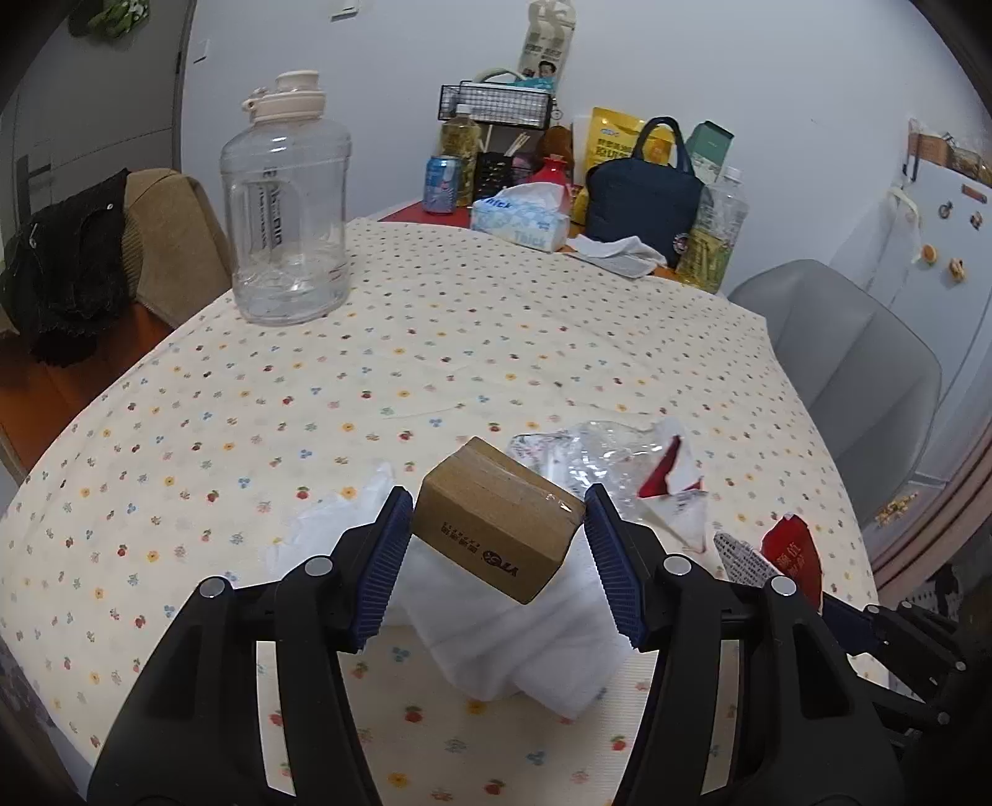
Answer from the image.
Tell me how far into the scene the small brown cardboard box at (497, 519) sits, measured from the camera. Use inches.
I'd say 4.0 inches.
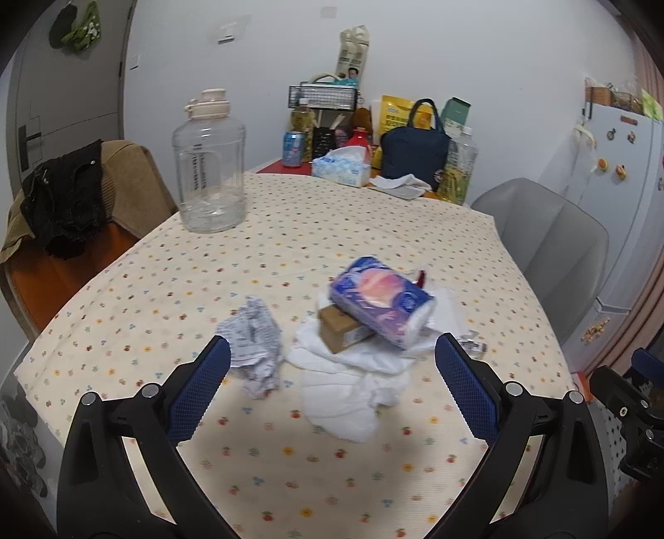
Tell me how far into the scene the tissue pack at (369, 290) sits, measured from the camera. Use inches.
I'd say 7.4 inches.
